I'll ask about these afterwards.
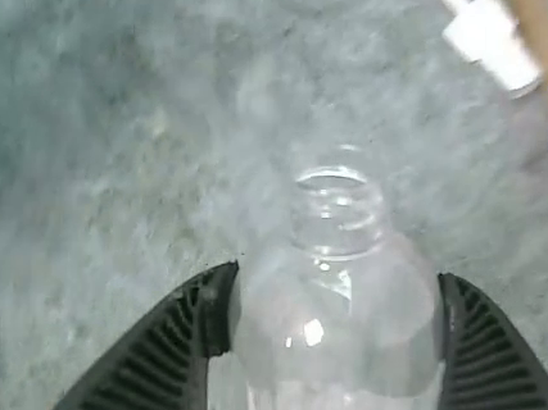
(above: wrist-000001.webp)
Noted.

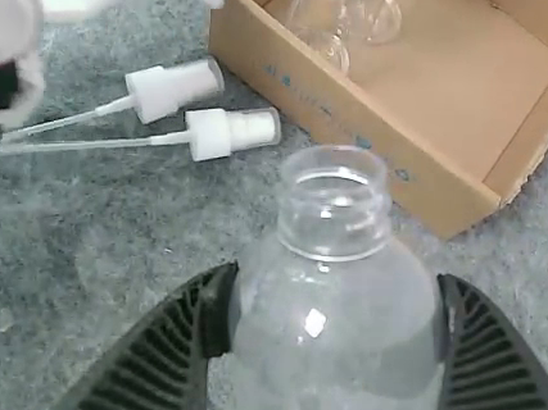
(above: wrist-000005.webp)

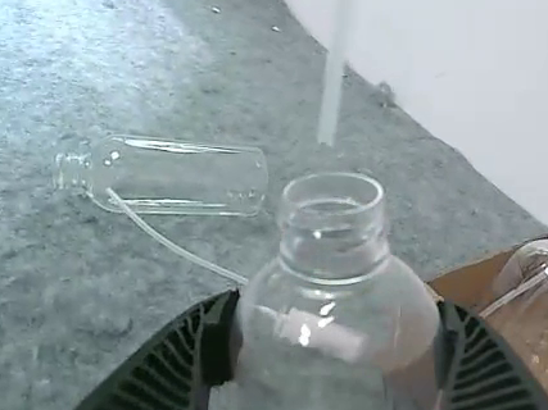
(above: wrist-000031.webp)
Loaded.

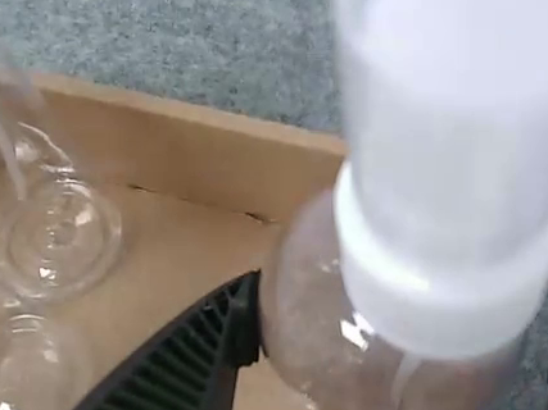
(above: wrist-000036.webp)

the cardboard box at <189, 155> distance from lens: 169 millimeters
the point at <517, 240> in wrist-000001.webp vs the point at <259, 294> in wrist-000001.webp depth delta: 127 millimeters
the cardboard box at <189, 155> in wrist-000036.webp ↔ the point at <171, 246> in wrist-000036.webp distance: 31 millimeters
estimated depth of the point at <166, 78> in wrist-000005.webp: 270 millimeters
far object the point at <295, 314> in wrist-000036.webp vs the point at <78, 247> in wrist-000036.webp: the point at <78, 247> in wrist-000036.webp
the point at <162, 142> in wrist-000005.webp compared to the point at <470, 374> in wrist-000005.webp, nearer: the point at <470, 374> in wrist-000005.webp
